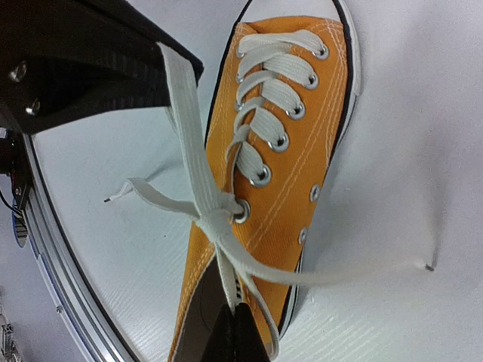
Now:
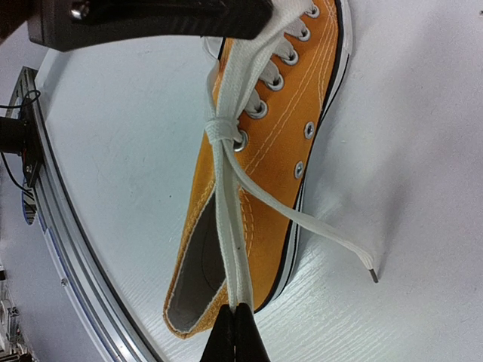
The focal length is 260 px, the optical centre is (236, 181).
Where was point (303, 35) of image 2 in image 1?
[311, 81]
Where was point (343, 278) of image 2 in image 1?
[343, 323]
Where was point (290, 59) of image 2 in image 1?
[296, 112]
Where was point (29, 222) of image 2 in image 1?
[21, 245]
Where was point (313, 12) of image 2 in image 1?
[322, 53]
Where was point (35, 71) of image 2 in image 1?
hidden
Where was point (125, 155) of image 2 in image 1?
[117, 188]
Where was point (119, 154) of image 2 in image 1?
[110, 187]
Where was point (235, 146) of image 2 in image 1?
[235, 218]
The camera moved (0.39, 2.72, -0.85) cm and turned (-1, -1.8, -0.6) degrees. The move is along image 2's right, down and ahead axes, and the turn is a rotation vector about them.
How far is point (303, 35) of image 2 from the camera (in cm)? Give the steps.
Same point in image 1: (311, 81)
Lens distortion: too large to triangulate
Estimated depth ≈ 11.6 cm
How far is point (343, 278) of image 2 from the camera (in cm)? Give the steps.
Same point in image 1: (343, 323)
Lens distortion: too large to triangulate
Estimated depth ≈ 14.6 cm
